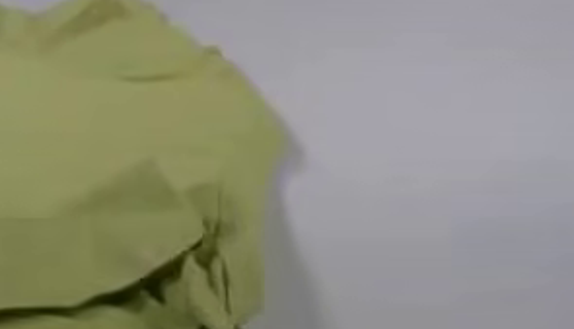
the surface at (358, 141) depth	15.6 inches
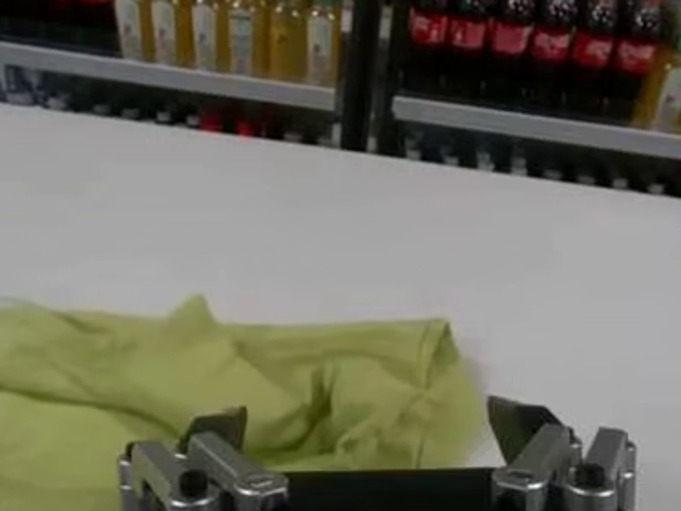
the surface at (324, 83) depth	44.4 inches
